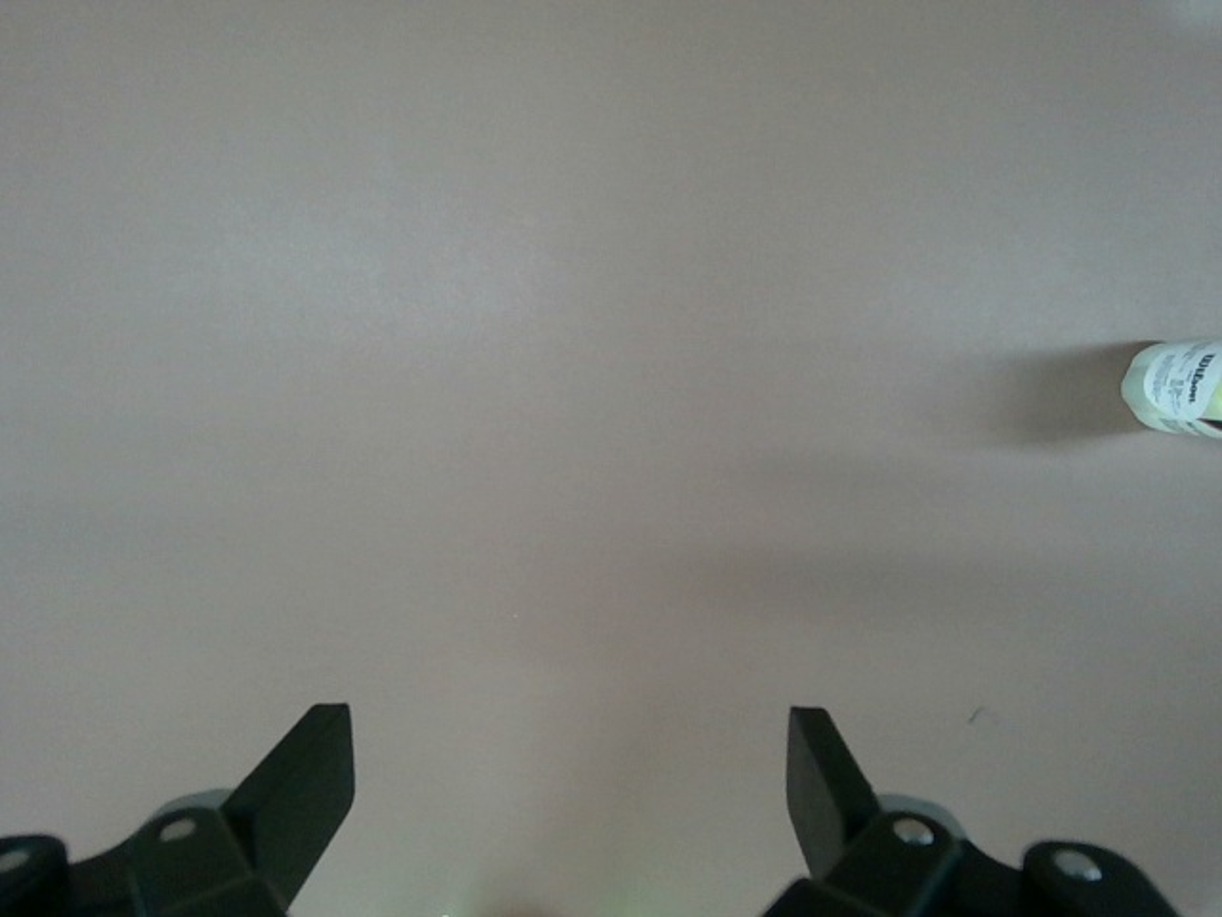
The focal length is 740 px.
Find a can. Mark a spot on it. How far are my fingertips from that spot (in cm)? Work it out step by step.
Where the fingertips would meet: at (570, 746), depth ≈ 16.4 cm
Can: at (1177, 386), depth ≈ 53.7 cm
Forward = object depth - fingertip depth = 53.7 - 16.4 = 37.3 cm
Right of the fingertips ≈ 42.1 cm
Down from the fingertips ≈ -12.1 cm
Total distance = √(forward² + right² + down²) = √(37.3² + 42.1² + (-12.1)²) = 57.5 cm
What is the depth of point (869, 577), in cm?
63.4
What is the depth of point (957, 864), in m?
0.099
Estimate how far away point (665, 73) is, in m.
0.577
